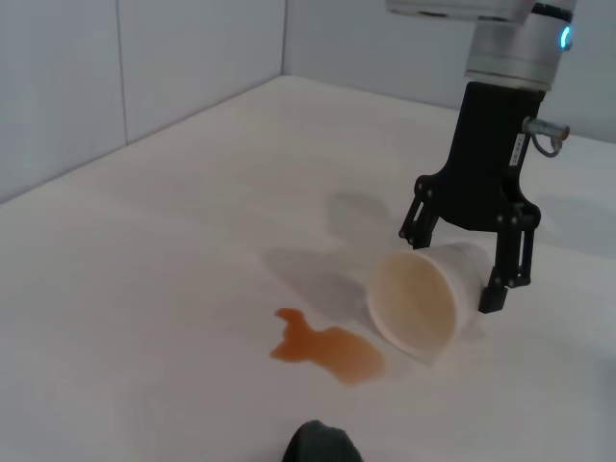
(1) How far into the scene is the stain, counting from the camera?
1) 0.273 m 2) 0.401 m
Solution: 2) 0.401 m
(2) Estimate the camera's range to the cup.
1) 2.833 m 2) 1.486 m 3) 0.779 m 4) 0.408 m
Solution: 4) 0.408 m
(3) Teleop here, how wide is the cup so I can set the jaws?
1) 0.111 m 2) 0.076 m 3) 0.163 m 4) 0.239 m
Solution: 2) 0.076 m
